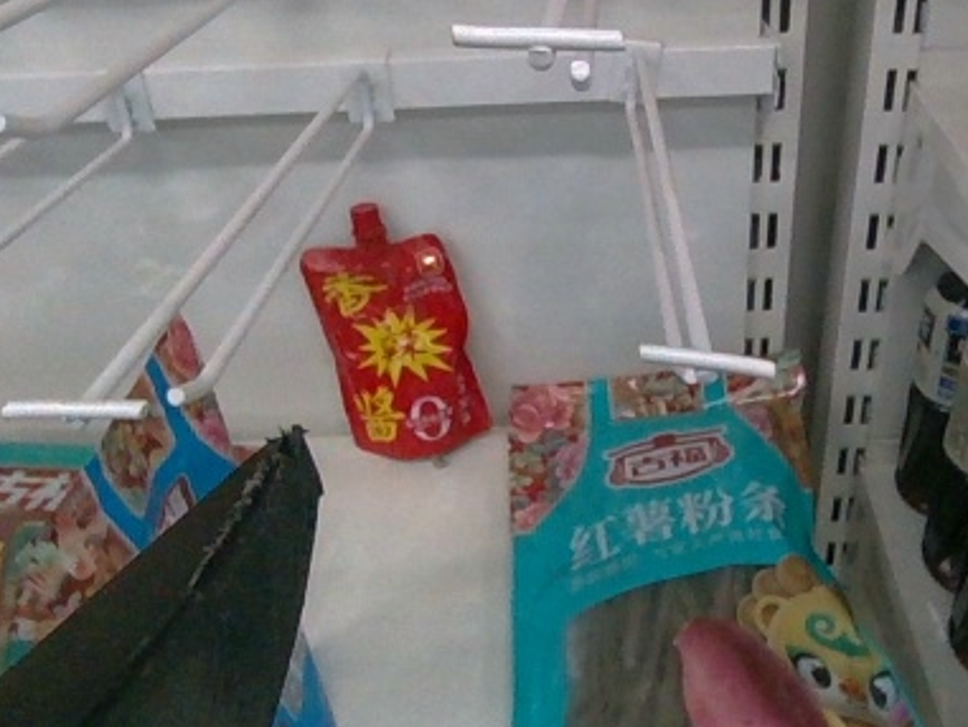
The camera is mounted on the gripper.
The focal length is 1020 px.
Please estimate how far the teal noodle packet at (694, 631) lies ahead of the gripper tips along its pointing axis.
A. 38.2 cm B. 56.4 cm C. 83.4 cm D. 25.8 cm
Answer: D.
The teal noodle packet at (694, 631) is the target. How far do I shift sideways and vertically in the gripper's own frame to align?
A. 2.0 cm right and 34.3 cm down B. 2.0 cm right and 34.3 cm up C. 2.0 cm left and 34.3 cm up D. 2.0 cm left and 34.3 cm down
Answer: A.
